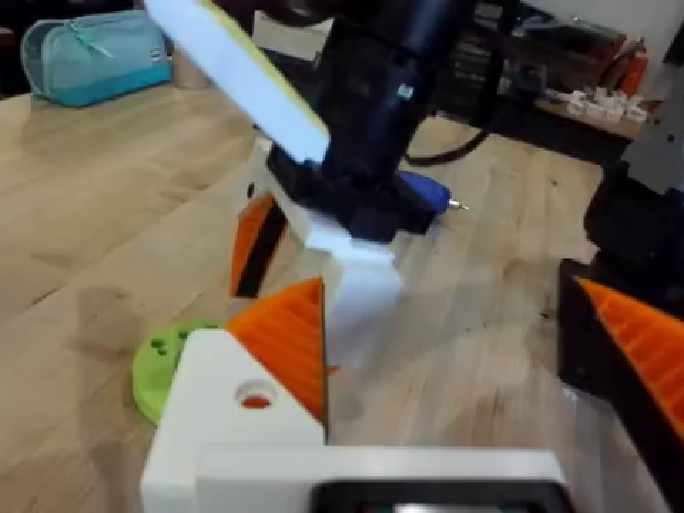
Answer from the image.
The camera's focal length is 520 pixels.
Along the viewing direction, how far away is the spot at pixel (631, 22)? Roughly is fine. approximately 2.40 m
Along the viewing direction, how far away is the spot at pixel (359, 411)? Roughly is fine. approximately 0.35 m
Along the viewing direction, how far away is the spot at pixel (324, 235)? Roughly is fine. approximately 0.24 m
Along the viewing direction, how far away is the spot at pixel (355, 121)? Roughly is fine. approximately 0.24 m
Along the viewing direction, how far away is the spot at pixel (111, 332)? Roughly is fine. approximately 0.36 m
